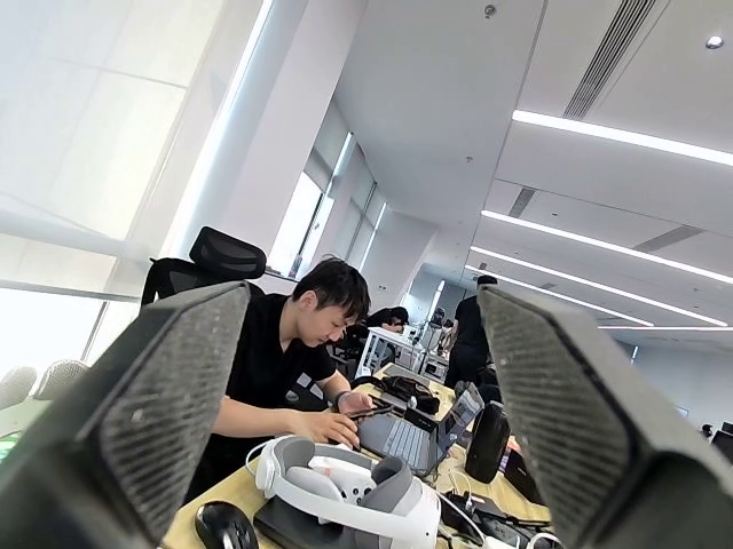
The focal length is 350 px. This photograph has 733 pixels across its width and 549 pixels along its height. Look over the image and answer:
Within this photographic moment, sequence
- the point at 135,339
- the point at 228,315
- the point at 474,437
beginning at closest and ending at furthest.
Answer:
the point at 135,339 < the point at 228,315 < the point at 474,437

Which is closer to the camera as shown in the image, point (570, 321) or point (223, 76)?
point (570, 321)

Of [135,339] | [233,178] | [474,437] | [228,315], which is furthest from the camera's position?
[233,178]

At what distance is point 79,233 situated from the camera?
1255 millimetres

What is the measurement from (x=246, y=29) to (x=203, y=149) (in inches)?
21.06

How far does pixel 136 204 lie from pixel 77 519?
1660mm

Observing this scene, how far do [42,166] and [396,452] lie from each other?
138.7 cm

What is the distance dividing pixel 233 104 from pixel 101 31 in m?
0.452

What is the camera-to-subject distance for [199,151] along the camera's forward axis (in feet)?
4.678

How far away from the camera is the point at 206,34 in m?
1.428

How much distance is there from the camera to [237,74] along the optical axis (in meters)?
1.421

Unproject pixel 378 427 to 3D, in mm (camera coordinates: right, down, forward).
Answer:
(43, 455, 1096)

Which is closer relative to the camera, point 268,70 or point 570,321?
point 570,321

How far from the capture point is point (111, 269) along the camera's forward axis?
140.9cm

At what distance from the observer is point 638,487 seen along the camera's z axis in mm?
50

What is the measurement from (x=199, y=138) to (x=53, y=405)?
1.637m

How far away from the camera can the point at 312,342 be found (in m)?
1.000

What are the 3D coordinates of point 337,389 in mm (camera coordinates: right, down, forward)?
(-95, 362, 1182)

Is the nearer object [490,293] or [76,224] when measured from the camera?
[490,293]

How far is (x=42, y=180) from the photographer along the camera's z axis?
1097mm

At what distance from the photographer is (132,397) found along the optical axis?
0.055 m

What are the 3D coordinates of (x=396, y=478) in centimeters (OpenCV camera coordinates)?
(5.0, 30.5, 54.2)

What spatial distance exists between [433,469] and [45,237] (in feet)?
4.699
